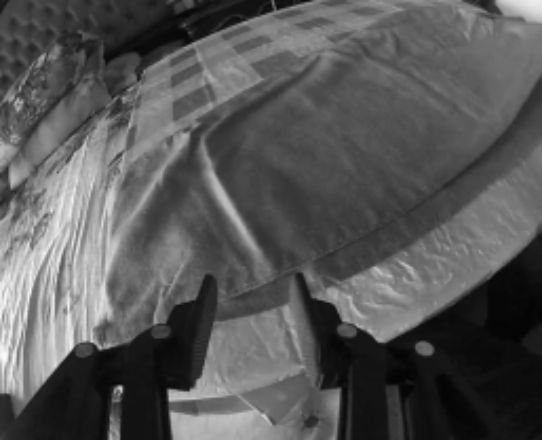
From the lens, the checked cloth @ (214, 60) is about 348 mm away.
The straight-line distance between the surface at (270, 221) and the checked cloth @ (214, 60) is 322 mm.
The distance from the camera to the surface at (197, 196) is 188 mm.
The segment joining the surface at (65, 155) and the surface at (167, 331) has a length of 953 mm.
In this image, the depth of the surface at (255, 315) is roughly 139 mm.
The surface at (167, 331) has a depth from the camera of 74 mm.
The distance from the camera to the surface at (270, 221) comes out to 162 mm.
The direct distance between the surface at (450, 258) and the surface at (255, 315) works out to 116 mm.
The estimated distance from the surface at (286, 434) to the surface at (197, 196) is 233 mm.
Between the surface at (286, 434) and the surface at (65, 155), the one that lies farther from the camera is the surface at (65, 155).
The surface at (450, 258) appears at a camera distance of 123 mm.
